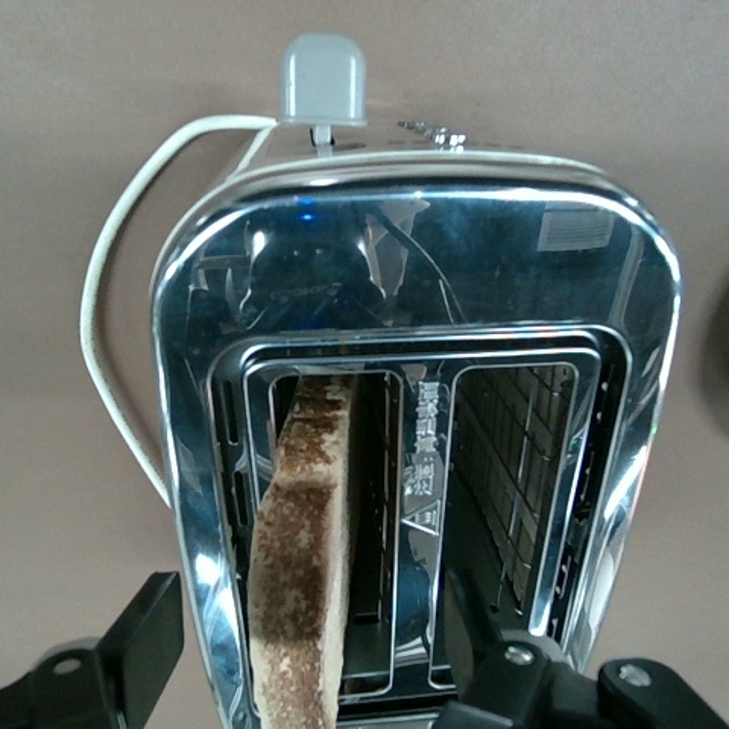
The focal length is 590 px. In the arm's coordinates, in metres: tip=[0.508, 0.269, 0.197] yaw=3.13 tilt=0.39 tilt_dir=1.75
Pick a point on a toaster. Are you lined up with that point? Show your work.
Toaster: pixel (491, 287)
Spot straight below the gripper: (315, 593)
Offset right in the picture: about 0.050 m
Offset up in the picture: about 0.079 m
Picture right, in the arm's axes = (cos(yaw), sin(yaw)) = (cos(3.13), sin(3.13)) = (-1.000, 0.012)
Picture up, in the arm's axes = (-sin(yaw), cos(yaw)) = (-0.012, -1.000)
Move = offset right * picture right + offset up * picture up = 0.050 * (-1.000, 0.012) + 0.079 * (-0.012, -1.000) = (-0.051, -0.078) m
Goal = tip + move = (0.508, 0.269) + (-0.051, -0.078) = (0.457, 0.191) m
Length of the move = sqrt((-0.051)^2 + (-0.078)^2) = 0.093 m
Lined up (within 0.02 m)? 0.093 >= 0.02, so no
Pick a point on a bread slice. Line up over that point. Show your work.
Bread slice: pixel (306, 523)
Spot straight below the gripper: (315, 593)
Offset right in the picture: about -0.001 m
Offset up in the picture: about 0.026 m
Picture right, in the arm's axes = (cos(yaw), sin(yaw)) = (cos(3.13), sin(3.13)) = (-1.000, 0.012)
Picture up, in the arm's axes = (-sin(yaw), cos(yaw)) = (-0.012, -1.000)
Move = offset right * picture right + offset up * picture up = -0.001 * (-1.000, 0.012) + 0.026 * (-0.012, -1.000) = (0.001, -0.026) m
Goal = tip + move = (0.508, 0.269) + (0.001, -0.026) = (0.509, 0.243) m
Length of the move = sqrt(0.001^2 + (-0.026)^2) = 0.026 m
Already lined up (within 0.02 m)? 0.026 >= 0.02, so no
